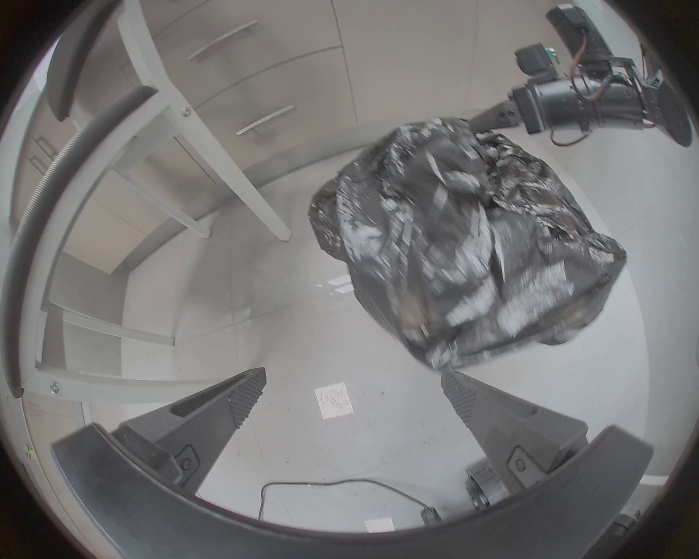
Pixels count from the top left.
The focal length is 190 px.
The point at (354,145) sits 56.3 cm from the camera.
Measured from the camera, the point at (335,151) is 56.5 cm away.
The depth of the point at (226,351) is 40.0 cm.
The real-world distance between the point at (405,380) and the point at (335,151) is approximately 69.1 cm.
The depth of the point at (382,121) is 48.6 cm.
The actual distance between the point at (346,287) and the point at (420,381) is close to 24.2 cm.
